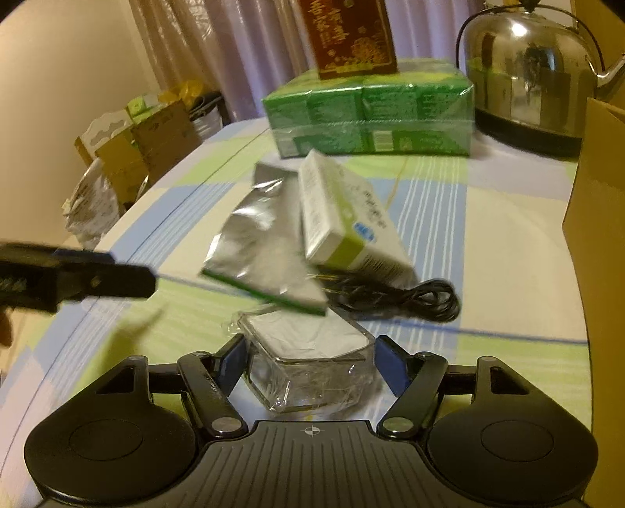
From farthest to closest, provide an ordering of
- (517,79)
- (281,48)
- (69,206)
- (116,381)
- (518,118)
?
(281,48) > (69,206) > (518,118) > (517,79) > (116,381)

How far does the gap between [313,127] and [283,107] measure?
1.92 inches

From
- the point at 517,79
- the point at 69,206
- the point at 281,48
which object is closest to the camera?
the point at 517,79

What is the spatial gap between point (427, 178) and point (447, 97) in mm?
102

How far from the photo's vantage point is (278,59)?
1109mm

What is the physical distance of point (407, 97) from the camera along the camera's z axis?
27.8cm

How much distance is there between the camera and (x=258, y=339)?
13.0 cm

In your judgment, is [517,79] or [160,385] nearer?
[160,385]

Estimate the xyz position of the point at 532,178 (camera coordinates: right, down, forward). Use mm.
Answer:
(257, -107, 254)

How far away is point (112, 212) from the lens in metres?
0.932

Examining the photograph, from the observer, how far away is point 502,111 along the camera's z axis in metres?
0.295

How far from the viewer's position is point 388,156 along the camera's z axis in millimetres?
341

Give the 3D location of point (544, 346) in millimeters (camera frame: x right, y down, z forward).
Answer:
(152, 49, 140)

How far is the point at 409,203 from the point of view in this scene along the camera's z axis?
0.268m

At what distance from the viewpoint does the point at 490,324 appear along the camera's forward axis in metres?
0.165

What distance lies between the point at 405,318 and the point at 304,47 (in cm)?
137.1

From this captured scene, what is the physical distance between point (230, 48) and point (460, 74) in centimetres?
138.6

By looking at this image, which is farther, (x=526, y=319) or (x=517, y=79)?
(x=517, y=79)

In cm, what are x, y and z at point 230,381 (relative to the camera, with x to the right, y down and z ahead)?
(-3.2, 4.4, 10.8)

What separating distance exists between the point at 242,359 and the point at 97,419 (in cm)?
7.9

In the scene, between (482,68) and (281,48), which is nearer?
(482,68)

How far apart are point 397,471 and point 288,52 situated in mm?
1487

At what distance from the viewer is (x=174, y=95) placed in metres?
1.174
